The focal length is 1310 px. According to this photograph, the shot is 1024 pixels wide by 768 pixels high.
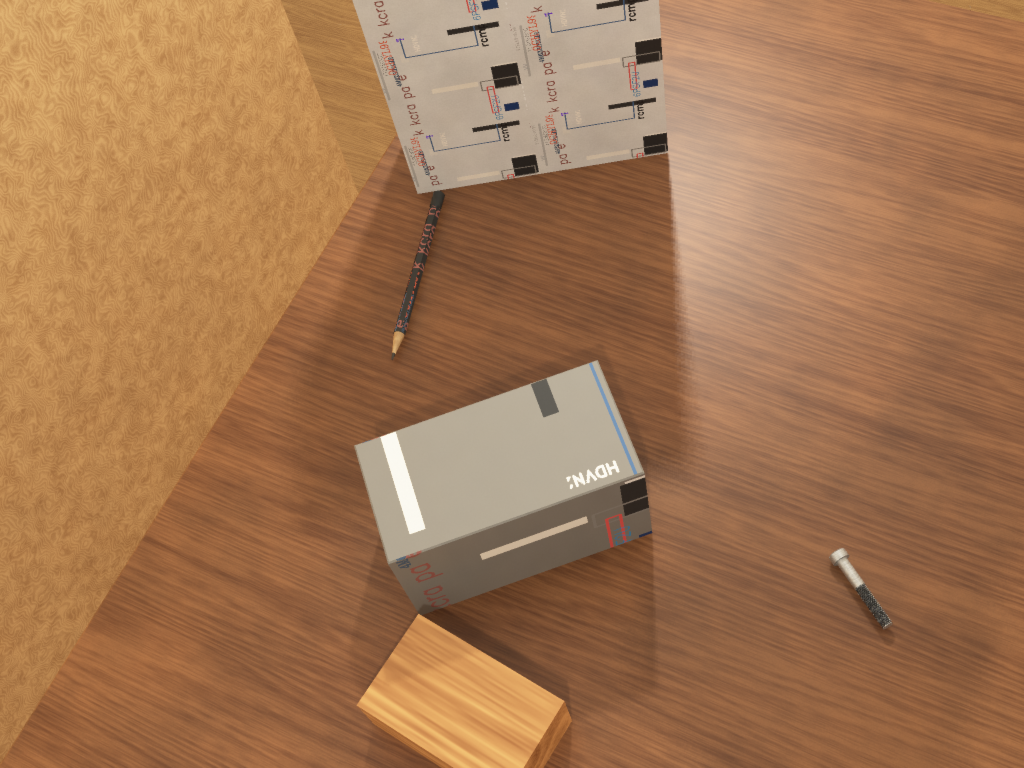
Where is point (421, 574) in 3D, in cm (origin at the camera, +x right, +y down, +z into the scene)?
(-4.4, 9.3, 63.7)

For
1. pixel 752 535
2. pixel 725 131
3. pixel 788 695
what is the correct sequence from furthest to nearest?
pixel 725 131 → pixel 752 535 → pixel 788 695

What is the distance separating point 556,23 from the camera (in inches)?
27.51

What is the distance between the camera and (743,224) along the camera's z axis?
2.524ft

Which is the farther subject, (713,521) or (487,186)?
(487,186)

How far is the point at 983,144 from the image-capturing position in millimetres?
772

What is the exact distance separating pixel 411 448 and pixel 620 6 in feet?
0.851

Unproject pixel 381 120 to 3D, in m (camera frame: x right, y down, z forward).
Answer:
(-0.200, -0.403, 2.005)

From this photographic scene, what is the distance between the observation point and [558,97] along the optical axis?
2.458ft

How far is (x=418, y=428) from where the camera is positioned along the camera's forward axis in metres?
0.648

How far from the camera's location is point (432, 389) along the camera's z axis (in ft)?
2.446

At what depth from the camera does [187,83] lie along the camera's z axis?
109.9cm

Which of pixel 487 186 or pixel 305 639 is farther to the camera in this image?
pixel 487 186

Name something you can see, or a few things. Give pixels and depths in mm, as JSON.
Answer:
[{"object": "block", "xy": [462, 704], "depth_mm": 619}, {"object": "bolt", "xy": [860, 586], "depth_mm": 648}]

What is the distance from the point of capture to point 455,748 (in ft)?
1.999

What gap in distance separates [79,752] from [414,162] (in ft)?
1.243

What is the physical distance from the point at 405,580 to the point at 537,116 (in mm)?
288

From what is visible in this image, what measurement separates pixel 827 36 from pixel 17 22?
548mm
